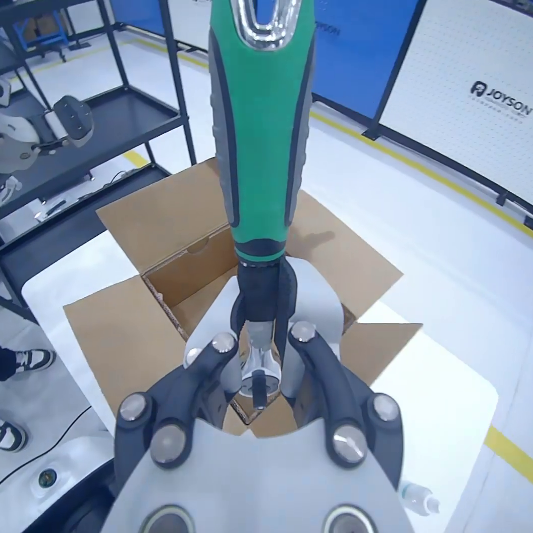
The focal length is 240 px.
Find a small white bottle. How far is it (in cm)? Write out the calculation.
Position in the image: (419, 497)
Endpoints: (413, 512), (424, 486)
Size in the image = sqrt((424 - 413)**2 + (512 - 486)**2) = 28 px
Actual size ~ 3.8 cm
Depth = focal length * actual size / size in the image = 240 * 3.8 / 28 = 32.6 cm
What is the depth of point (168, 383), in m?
0.076
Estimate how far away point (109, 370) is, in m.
0.307
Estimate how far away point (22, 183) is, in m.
0.558
